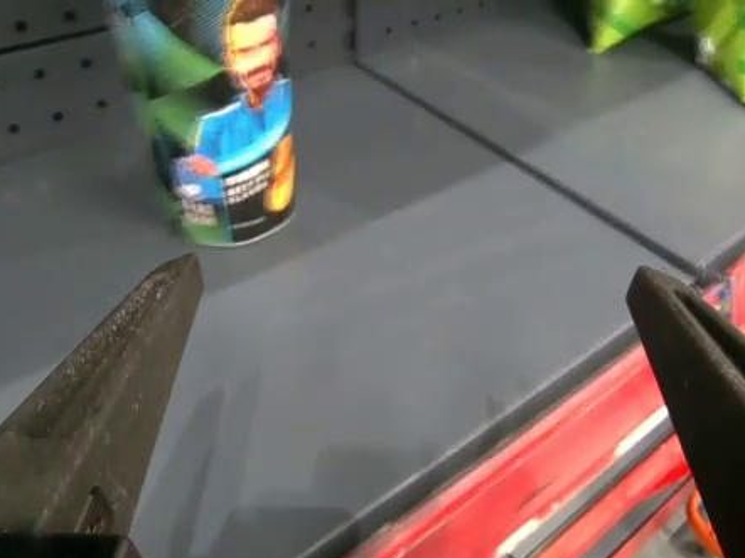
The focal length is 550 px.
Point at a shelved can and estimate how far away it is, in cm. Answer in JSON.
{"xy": [204, 68], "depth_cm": 21.4}
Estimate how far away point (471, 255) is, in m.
0.268
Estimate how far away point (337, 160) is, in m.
0.317
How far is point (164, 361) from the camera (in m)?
0.106
